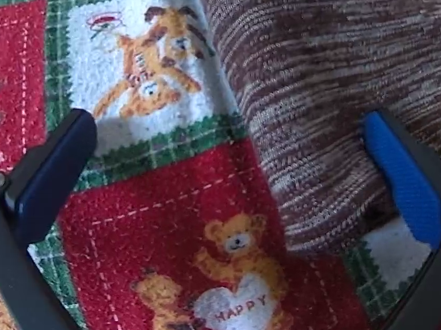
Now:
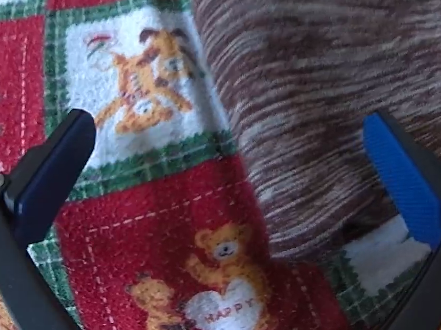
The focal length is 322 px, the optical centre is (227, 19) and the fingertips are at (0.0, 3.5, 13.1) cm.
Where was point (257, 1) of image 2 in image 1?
out of view
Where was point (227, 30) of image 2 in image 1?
[232, 6]
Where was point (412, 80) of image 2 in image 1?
[436, 56]
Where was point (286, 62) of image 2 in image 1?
[298, 40]
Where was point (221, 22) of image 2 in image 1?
out of view
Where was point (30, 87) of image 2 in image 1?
[31, 73]
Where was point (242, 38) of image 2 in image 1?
[248, 15]
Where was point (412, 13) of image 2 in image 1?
out of view
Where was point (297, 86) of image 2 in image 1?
[310, 66]
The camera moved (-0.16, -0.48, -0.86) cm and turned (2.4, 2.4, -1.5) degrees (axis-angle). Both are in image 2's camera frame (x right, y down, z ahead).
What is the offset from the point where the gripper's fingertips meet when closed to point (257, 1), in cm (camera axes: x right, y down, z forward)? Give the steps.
Same point in image 1: out of view, so can't triangulate
Depth by eye ≈ 12.4 cm
Right of the camera = (x - centre x) * depth / focal length = (257 - 227) * 12.4 / 322 = 1.2 cm
Down from the camera = (y - centre y) * depth / focal length = (1 - 19) * 12.4 / 322 = -0.7 cm
From the fingertips = (right, down, depth) - fingertips = (1.2, -0.7, 12.4) - (0.0, 3.5, 13.1) = (1.2, -4.2, -0.7) cm
Between the fingers? no
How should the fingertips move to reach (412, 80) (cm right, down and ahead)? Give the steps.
Same point in image 1: (436, 56)
Lens distortion: too large to triangulate
Depth by eye ≈ 13.1 cm
Right of the camera ≈ 8.6 cm
Down from the camera ≈ 2.9 cm
From the fingertips = (right, down, depth) - fingertips = (8.6, 2.9, 13.1) - (0.0, 3.5, 13.1) = (8.6, -0.6, 0.0) cm
Between the fingers? no
